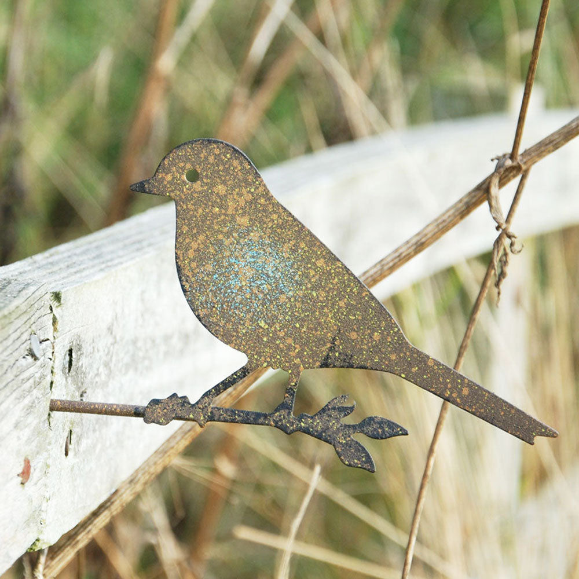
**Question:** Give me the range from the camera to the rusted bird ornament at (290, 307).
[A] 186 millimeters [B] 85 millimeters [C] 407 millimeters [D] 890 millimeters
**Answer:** C

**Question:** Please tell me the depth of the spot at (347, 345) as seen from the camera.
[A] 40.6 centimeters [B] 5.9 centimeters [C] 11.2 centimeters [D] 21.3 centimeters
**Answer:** A

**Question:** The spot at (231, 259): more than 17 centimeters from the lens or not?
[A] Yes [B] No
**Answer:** A

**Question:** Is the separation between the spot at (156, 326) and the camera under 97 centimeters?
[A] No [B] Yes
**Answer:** B

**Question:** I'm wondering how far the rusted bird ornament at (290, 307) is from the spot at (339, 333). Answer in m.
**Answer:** 0.019 meters

